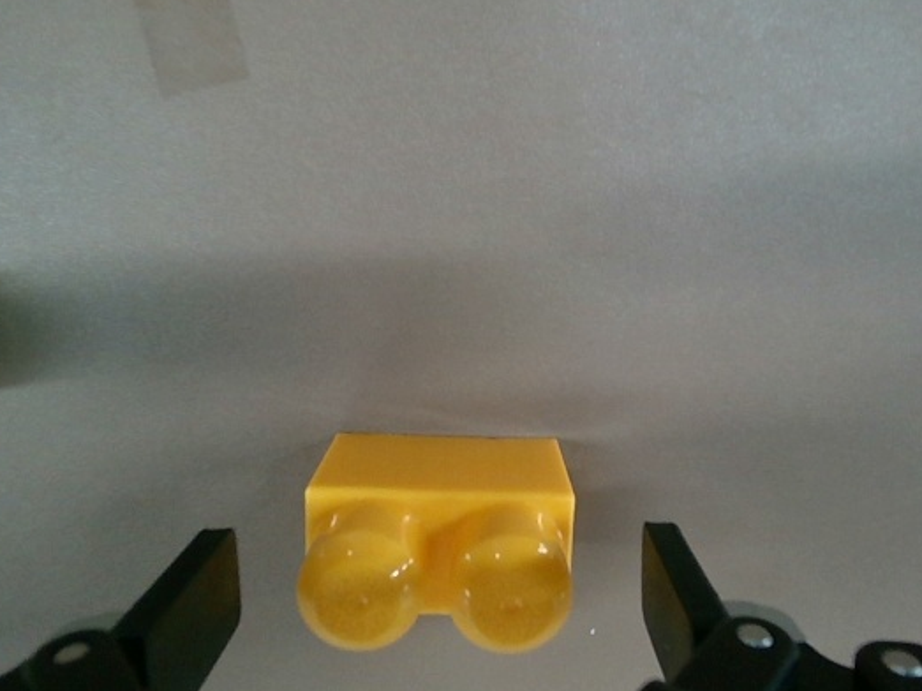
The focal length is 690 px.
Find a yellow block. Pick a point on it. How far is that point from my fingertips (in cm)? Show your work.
Where the fingertips would meet: at (443, 539), depth ≈ 16.4 cm
Yellow block: at (455, 527), depth ≈ 15.7 cm
Ahead = object depth − fingertip depth = 15.7 − 16.4 = -0.7 cm
Right of the fingertips ≈ 0.3 cm
Down from the fingertips ≈ -0.5 cm
Straight-line distance = √(ahead² + right² + down²) = √((-0.7)² + 0.3² + (-0.5)²) = 0.9 cm
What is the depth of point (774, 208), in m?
0.19
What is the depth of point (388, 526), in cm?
14.9
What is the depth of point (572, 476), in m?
0.19
